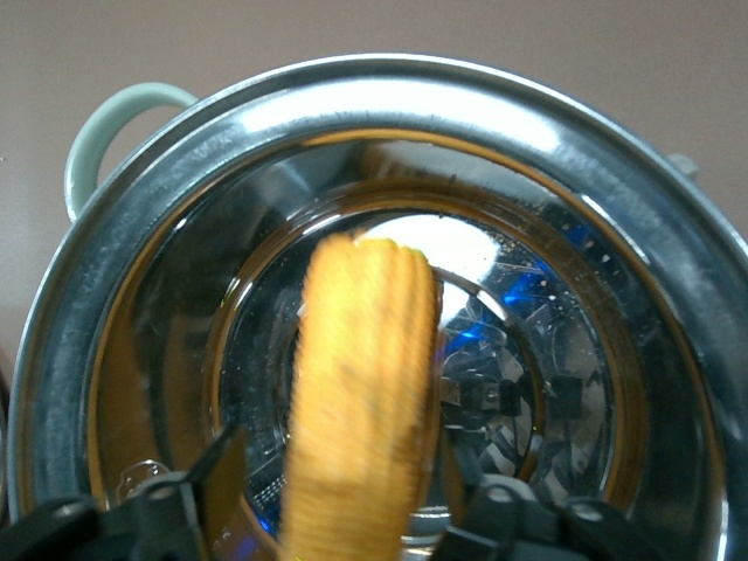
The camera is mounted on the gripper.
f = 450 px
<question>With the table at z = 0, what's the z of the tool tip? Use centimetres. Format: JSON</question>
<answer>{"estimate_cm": 10.2}</answer>
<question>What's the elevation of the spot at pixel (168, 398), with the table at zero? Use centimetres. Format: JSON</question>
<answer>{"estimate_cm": 8.9}</answer>
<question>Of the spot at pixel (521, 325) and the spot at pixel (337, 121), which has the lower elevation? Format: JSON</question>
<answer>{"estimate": "spot at pixel (521, 325)"}</answer>
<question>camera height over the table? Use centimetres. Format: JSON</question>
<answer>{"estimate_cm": 26.1}</answer>
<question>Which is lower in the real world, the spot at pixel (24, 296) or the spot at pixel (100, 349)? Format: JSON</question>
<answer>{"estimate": "spot at pixel (24, 296)"}</answer>
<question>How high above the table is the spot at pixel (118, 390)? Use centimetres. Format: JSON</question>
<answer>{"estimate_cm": 11.3}</answer>
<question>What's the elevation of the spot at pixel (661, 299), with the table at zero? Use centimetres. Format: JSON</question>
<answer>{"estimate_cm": 12.3}</answer>
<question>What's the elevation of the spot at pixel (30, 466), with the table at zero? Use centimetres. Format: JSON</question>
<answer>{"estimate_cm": 13.5}</answer>
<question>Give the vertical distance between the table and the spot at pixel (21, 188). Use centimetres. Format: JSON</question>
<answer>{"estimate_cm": 0.0}</answer>
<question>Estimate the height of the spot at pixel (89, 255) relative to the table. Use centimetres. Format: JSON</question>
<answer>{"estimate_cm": 13.5}</answer>
